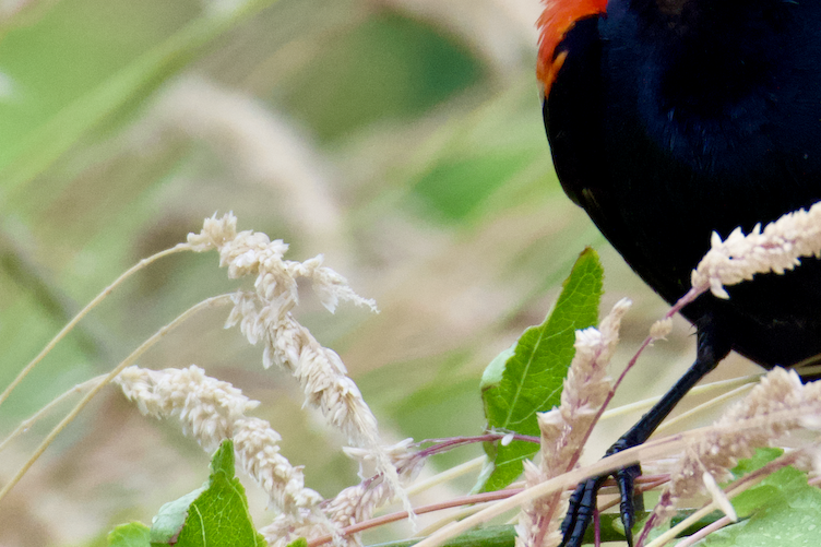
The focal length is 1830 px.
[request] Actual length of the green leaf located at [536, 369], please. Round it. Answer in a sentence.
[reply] That's around 5 cm.
